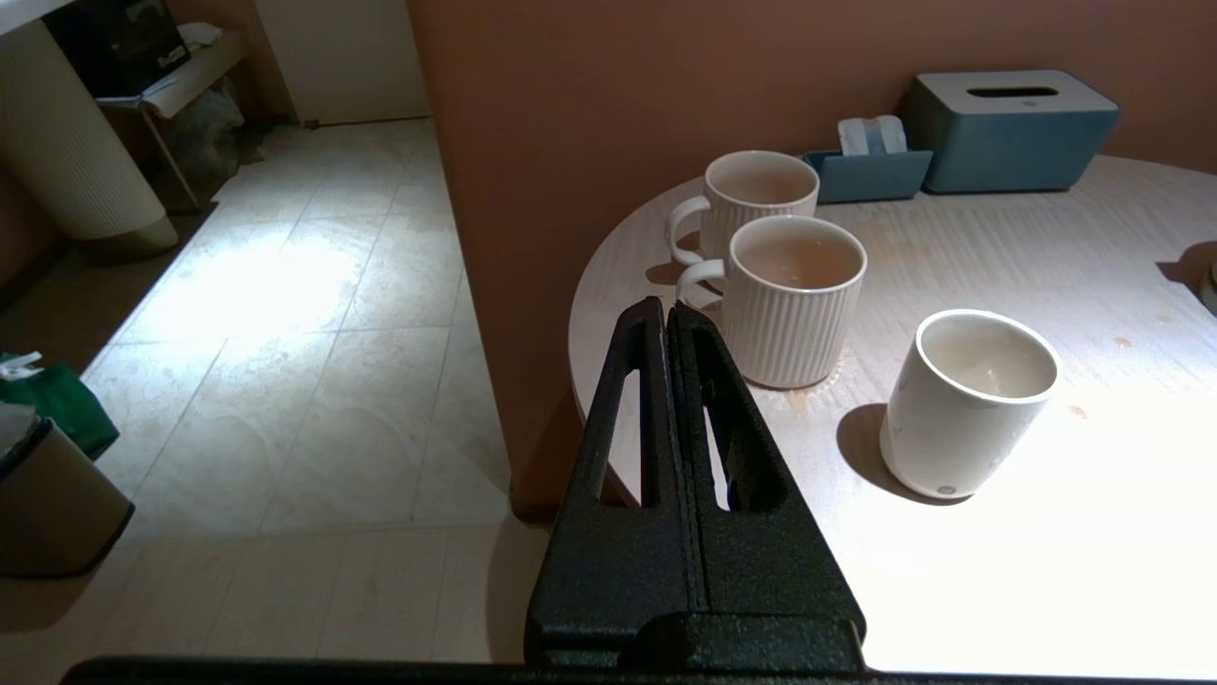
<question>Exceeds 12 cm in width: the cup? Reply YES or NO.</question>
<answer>NO</answer>
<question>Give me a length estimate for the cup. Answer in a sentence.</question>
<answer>Judging from the image, the cup is about 11.8 cm long.</answer>
